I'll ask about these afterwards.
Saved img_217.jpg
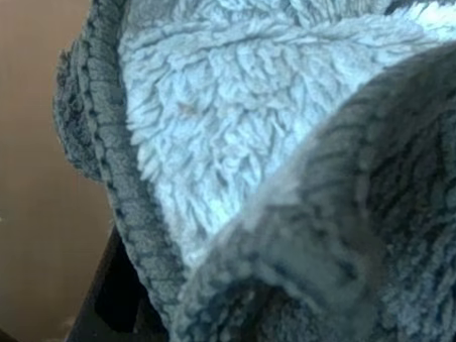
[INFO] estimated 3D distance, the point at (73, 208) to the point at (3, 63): 12.8 centimetres.
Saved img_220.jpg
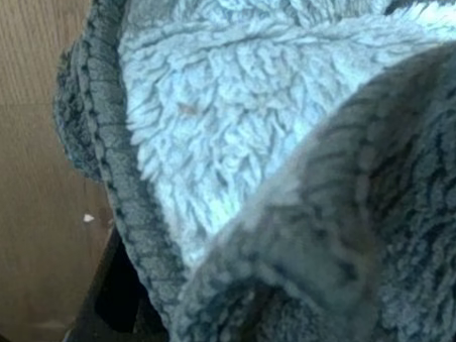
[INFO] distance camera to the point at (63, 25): 46.9 centimetres.
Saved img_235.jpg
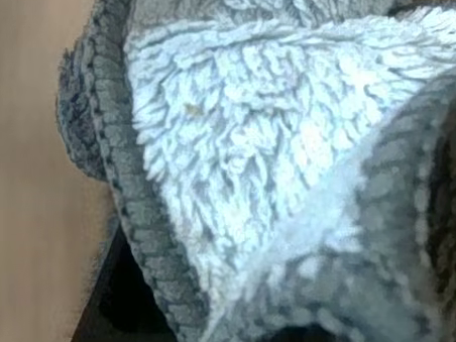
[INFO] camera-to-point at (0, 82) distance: 19.5 centimetres.
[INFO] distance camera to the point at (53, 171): 19.2 centimetres.
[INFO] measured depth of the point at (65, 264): 19.4 centimetres.
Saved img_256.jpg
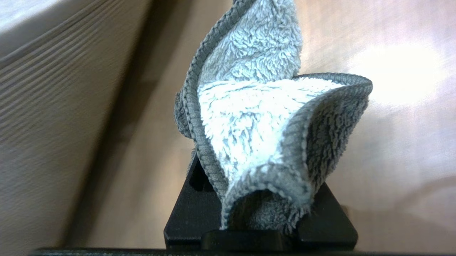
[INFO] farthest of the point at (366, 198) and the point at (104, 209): The point at (104, 209).
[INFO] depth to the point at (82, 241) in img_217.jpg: 54.4 centimetres.
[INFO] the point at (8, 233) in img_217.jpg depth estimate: 54.1 centimetres.
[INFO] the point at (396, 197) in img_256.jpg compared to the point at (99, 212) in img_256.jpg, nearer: The point at (396, 197) in img_256.jpg.
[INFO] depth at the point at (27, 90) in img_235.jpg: 19.1 centimetres.
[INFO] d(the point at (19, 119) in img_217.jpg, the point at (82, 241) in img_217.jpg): 11.5 centimetres.
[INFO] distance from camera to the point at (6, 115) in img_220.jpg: 49.8 centimetres.
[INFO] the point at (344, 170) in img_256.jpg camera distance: 14.3 centimetres.
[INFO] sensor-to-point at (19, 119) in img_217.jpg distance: 50.1 centimetres.
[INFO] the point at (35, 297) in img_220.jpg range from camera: 56.5 centimetres.
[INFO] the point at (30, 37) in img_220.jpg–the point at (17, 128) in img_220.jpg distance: 7.3 centimetres.
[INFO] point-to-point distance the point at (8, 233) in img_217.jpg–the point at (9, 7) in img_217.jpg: 18.9 centimetres.
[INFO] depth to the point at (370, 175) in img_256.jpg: 13.7 centimetres.
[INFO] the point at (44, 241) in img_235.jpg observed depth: 19.5 centimetres.
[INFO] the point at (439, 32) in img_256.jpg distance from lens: 12.8 centimetres.
